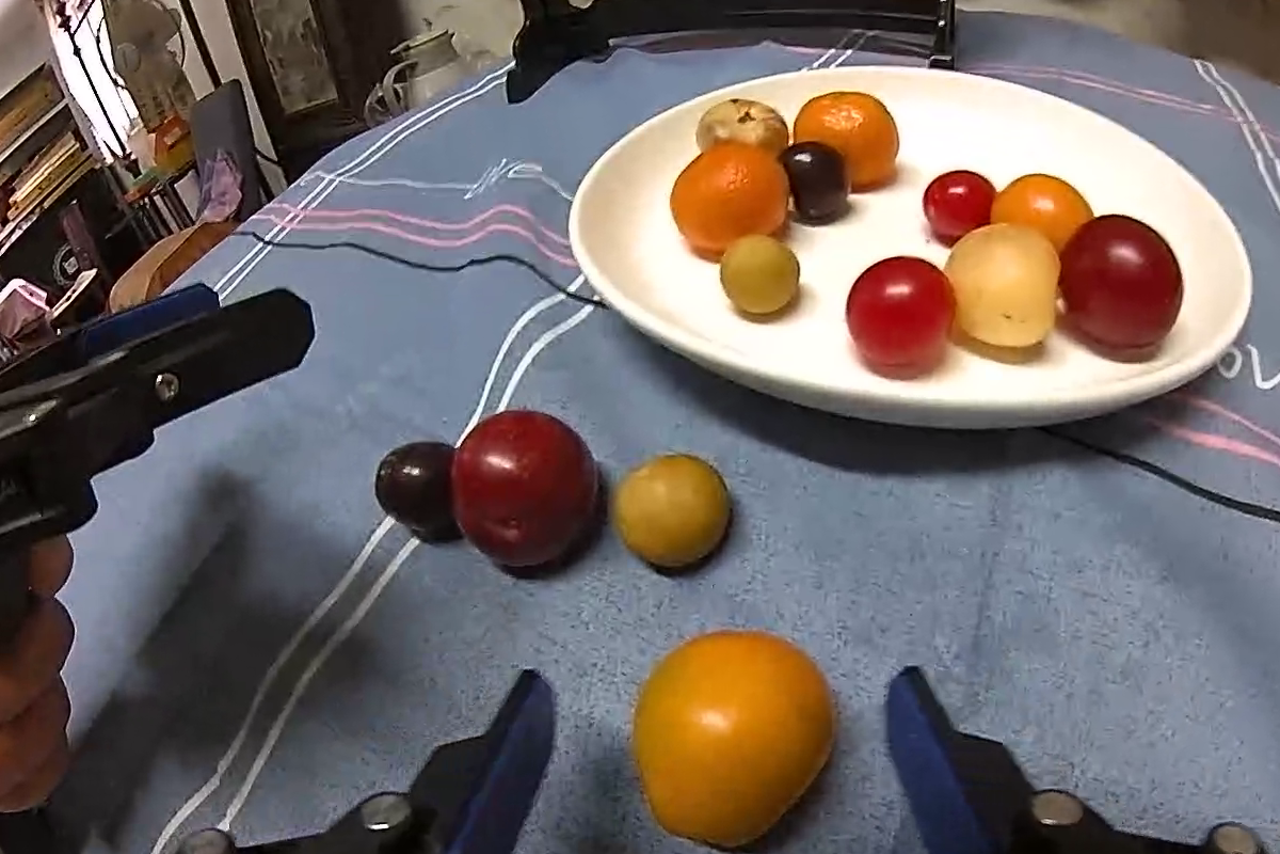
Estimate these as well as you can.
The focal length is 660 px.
(1) which way would the white plate near (1005,131) have to go, left or right, to be in the middle of the frame horizontally?
Solution: left
(2) Down or up in the picture: which way must the white plate near (1005,131) go to end up at the yellow fruit near (732,714)?
Solution: down
(3) To reach where the yellow fruit near (732,714) sits, must the white plate near (1005,131) move closer to the camera or farther from the camera?
Solution: closer
(4) Relative position in the image: is the white plate near (1005,131) right or left of the yellow fruit near (732,714)?
Solution: right
(5) Would a 7.7 centimeters gap between the fingers be wide enough for the yellow fruit near (732,714)?
Solution: Yes.
